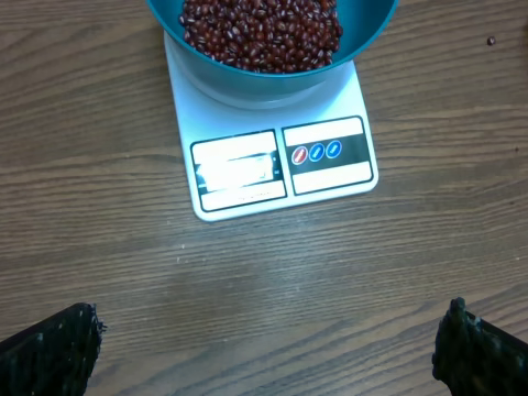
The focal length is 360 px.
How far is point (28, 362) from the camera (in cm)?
6.8
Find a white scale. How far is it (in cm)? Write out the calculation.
Location: (278, 153)
Endpoints: (179, 129), (362, 96)
Apparent size = √((362 - 179)² + (129 - 96)²) = 186 px
Actual size ≈ 15.1 cm
Depth = focal length × actual size / apparent size = 360 × 15.1 / 186 = 29.2 cm
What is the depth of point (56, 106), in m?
0.296
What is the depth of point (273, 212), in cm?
29.8
